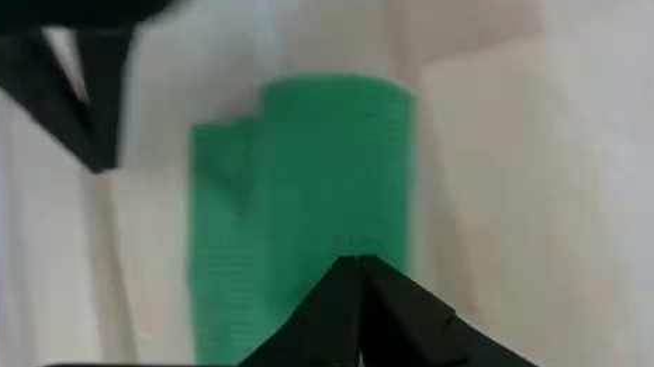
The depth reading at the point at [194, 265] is 0.153 m.
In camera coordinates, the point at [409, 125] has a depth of 0.152 m.
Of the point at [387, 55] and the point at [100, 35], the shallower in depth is the point at [100, 35].
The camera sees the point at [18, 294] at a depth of 0.161 m.
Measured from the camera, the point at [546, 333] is 0.137 m away.
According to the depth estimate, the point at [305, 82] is 0.158 m from the camera.
